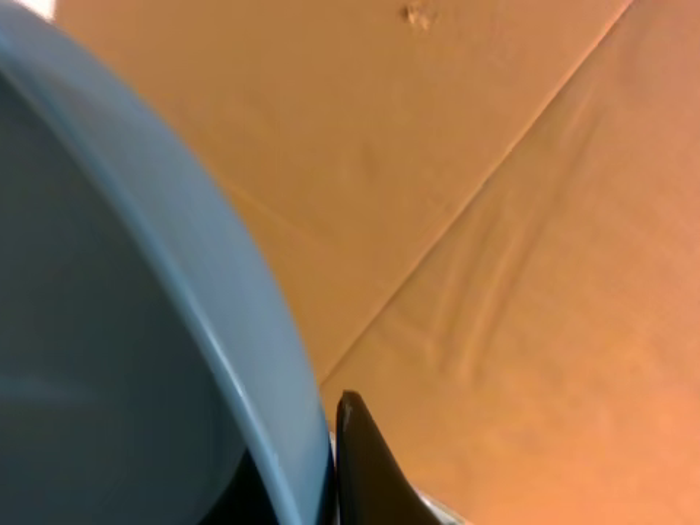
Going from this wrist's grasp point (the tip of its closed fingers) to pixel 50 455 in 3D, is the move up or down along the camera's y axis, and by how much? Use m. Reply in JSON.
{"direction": "down", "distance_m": 0.026}

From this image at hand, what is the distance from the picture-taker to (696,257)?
0.348 metres

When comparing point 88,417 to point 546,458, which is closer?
point 88,417

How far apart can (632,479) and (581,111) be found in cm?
32.9

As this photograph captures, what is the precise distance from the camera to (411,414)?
0.475 metres

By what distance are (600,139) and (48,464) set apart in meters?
0.360

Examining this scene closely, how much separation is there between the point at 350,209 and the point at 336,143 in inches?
2.23

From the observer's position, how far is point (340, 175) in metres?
0.397

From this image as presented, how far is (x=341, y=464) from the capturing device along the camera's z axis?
0.068 meters

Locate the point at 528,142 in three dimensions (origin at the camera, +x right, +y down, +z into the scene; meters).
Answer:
(0.128, -0.087, 0.348)

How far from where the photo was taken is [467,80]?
342mm

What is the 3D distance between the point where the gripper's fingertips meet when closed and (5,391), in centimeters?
10.9

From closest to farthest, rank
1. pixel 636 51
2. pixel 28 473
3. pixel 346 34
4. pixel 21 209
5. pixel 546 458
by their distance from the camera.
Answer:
1. pixel 21 209
2. pixel 28 473
3. pixel 636 51
4. pixel 346 34
5. pixel 546 458

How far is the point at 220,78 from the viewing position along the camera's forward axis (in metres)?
0.392

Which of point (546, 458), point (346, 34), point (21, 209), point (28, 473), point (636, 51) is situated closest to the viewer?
point (21, 209)

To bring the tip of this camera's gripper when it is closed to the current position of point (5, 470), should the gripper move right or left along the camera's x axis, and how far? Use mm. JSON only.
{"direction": "left", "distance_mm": 105}

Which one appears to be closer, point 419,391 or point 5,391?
point 5,391

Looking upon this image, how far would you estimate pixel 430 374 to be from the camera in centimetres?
45.1

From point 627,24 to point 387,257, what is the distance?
231 millimetres

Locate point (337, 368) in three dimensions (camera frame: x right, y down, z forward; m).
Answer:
(-0.013, 0.106, 0.478)

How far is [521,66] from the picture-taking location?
32.9cm

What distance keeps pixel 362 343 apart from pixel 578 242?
0.677 feet

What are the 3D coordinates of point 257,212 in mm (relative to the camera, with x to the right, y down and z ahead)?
(-86, -46, 432)

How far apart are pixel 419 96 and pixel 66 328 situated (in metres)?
0.298

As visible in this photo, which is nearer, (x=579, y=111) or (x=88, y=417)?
(x=88, y=417)

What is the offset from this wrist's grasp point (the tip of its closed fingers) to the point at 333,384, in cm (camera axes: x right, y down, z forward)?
(-1.2, 9.0, 39.1)

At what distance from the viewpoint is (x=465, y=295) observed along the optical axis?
40.9 cm
